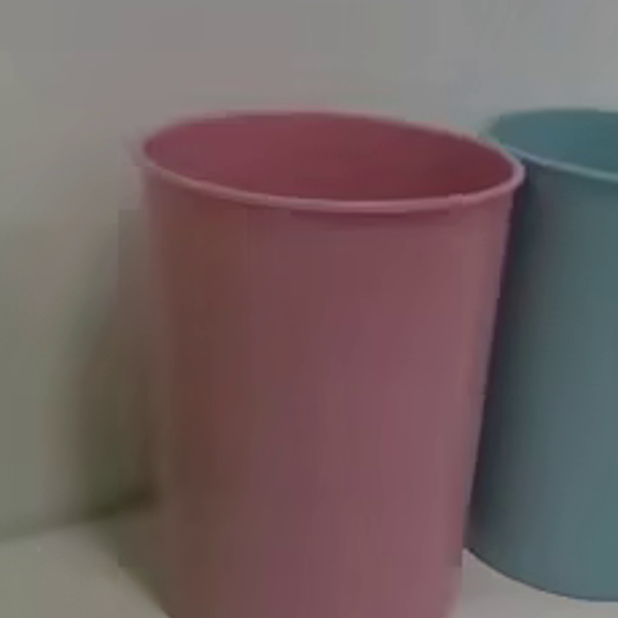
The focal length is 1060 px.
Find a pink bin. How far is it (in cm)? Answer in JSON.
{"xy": [323, 337], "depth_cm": 40.6}
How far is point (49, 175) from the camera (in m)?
0.492
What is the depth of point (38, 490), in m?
0.560
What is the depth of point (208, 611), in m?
0.485
